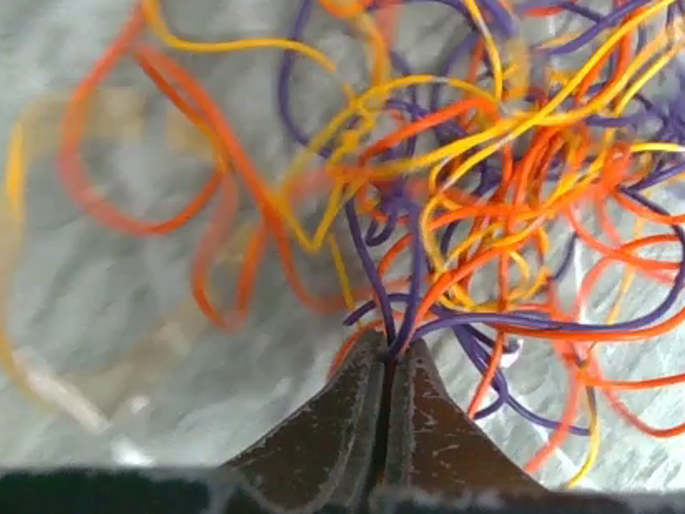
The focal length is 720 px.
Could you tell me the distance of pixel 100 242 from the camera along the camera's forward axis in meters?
0.143

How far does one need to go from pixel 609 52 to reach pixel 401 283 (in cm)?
8.3

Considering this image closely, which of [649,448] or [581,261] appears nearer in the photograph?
[581,261]

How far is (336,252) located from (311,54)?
4.3cm

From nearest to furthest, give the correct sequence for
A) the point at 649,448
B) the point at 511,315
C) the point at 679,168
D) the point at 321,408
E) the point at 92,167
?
the point at 321,408 → the point at 92,167 → the point at 511,315 → the point at 679,168 → the point at 649,448

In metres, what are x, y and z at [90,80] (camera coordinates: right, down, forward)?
(-0.045, -0.032, 0.136)

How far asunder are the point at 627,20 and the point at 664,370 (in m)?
0.112

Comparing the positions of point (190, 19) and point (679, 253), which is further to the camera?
point (679, 253)

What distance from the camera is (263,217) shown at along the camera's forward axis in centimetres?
15.5

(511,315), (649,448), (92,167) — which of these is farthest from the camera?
(649,448)

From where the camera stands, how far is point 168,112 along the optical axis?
14.3 cm

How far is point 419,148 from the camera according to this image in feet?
0.546

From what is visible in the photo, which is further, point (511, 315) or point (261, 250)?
point (511, 315)

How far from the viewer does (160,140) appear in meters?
0.144

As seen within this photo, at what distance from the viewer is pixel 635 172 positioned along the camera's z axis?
195 millimetres

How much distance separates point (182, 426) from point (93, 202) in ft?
0.169

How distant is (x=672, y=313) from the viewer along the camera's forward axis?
0.215m

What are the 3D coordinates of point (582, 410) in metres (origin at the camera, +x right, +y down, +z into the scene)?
(0.073, 0.047, 0.211)

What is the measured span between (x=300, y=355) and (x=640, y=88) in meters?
0.117

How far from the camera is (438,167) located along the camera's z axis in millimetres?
163

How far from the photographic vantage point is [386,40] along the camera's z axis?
0.517 feet

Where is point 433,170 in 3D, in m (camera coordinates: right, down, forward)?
(0.021, -0.020, 0.163)

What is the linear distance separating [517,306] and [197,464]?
90 millimetres
